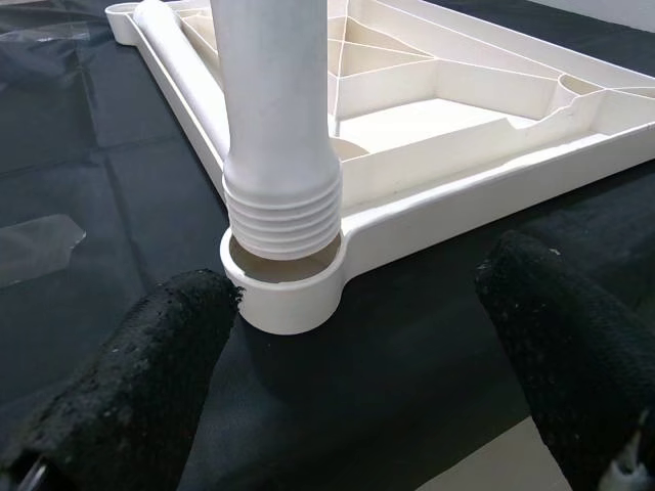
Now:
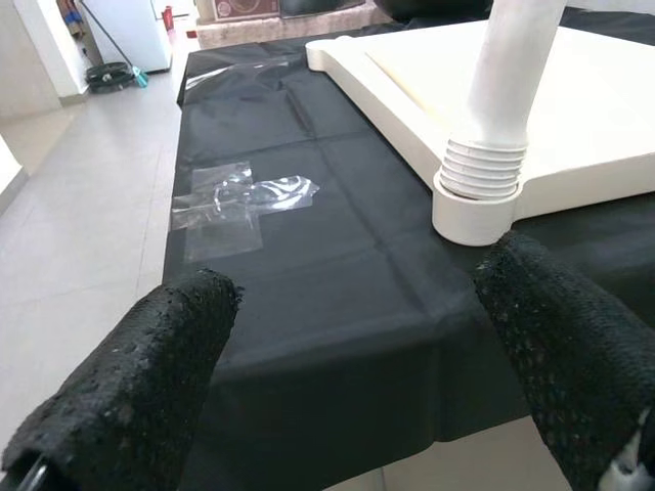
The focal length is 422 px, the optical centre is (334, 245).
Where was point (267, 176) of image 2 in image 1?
[14, 217]
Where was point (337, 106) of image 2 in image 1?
[143, 98]
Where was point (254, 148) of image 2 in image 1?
[8, 169]
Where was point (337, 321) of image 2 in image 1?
out of view
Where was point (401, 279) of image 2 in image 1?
hidden
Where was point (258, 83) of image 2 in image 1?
[41, 61]
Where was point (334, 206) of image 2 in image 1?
[101, 267]
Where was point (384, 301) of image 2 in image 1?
hidden
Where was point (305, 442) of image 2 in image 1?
out of view
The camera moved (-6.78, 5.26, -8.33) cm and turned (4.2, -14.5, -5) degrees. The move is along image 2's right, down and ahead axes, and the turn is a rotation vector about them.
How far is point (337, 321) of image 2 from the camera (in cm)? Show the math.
Same point in image 1: out of view, so can't triangulate
Depth ~ 23.6 cm
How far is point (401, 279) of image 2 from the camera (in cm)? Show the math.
Same point in image 1: hidden, so can't triangulate
Depth ~ 26.2 cm
